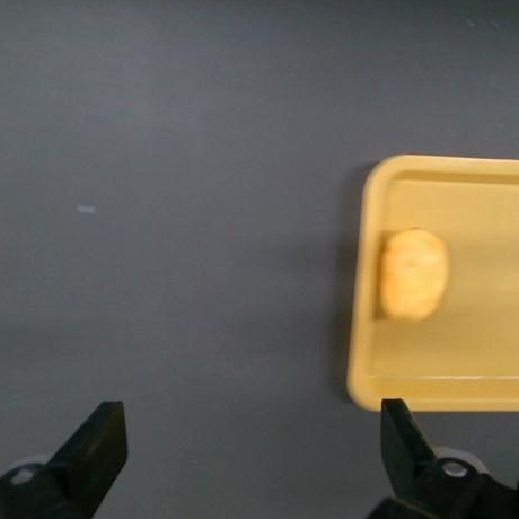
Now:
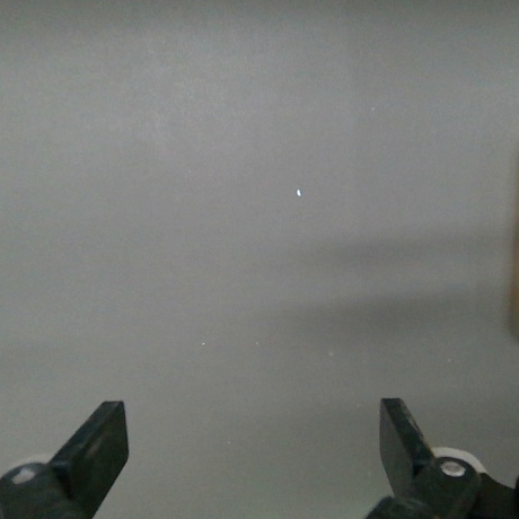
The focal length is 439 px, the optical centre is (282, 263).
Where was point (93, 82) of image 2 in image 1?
out of view
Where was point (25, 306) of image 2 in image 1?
out of view
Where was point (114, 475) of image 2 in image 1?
on the gripper
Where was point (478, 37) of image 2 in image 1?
[298, 53]
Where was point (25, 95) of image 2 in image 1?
out of view
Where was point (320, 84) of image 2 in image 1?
[113, 86]
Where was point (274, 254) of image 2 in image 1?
[59, 278]
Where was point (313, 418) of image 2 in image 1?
hidden
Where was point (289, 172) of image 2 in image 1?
[76, 185]
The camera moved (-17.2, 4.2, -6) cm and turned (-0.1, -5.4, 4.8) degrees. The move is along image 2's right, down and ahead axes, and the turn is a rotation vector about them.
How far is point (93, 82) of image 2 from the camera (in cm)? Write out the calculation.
In image 1: out of view, so can't triangulate
Estimated depth ≈ 47.4 cm
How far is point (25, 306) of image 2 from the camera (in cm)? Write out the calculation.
In image 1: out of view, so can't triangulate
Estimated depth ≈ 54.0 cm
